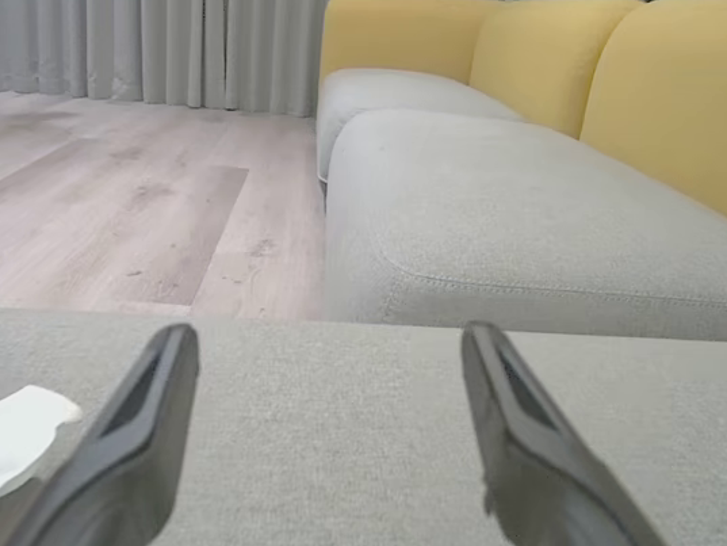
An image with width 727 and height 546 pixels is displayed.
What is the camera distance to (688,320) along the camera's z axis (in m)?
0.681

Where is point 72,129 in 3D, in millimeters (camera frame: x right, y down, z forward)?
(-1223, -604, 2731)

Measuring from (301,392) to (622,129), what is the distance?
4.276 ft

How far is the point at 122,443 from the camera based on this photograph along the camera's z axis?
0.076 metres

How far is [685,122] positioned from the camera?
1211mm

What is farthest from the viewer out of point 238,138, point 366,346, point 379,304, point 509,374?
point 238,138

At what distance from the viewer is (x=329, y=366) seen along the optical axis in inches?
15.04

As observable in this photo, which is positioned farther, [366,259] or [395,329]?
[366,259]

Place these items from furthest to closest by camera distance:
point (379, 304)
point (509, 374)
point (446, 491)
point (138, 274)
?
point (138, 274)
point (379, 304)
point (446, 491)
point (509, 374)

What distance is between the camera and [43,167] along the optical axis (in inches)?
83.29

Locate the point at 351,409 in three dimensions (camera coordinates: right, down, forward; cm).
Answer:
(-0.6, 7.0, 33.6)

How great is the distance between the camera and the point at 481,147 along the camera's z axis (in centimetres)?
114.4

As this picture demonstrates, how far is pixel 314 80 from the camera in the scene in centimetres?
358.4

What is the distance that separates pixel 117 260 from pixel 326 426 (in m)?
1.264

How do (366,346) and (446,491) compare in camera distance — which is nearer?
(446,491)

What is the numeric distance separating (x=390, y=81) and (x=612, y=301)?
5.516ft

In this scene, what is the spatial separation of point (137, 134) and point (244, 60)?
987 millimetres

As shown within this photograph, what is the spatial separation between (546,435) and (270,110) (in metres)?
3.687

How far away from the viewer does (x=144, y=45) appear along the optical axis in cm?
344.0

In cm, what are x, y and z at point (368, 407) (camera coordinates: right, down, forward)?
(0.3, 6.9, 34.0)

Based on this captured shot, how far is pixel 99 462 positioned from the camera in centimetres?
7.2

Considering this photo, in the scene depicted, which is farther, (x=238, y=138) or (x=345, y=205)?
(x=238, y=138)

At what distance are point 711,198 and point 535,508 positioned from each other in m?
1.169
